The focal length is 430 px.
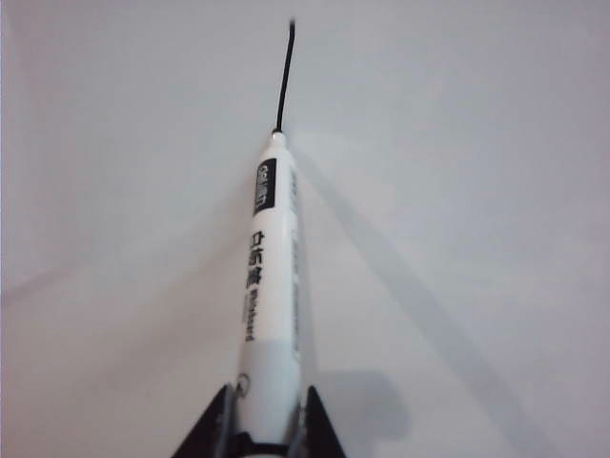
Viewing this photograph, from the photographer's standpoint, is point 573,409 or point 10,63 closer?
point 573,409

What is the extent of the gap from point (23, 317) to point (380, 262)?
284 mm

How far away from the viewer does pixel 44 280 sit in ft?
0.973

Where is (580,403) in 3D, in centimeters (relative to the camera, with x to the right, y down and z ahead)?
(10.5, 6.8, 16.9)

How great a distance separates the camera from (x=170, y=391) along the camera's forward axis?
0.279 m

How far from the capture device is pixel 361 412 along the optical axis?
0.713 ft

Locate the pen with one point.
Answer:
(268, 287)

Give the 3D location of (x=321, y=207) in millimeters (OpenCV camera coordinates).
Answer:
(5, -9, 189)

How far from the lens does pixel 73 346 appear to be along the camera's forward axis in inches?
12.14

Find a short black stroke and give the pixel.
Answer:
[284,86]

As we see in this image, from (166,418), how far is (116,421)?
53 millimetres

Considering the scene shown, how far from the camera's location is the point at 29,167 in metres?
0.264

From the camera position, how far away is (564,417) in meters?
0.174

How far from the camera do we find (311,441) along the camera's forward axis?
7.9 centimetres

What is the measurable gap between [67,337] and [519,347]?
290 millimetres

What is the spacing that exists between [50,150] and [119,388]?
0.165 metres

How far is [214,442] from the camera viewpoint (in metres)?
0.078

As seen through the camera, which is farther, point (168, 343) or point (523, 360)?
point (168, 343)

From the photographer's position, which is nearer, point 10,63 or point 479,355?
point 479,355
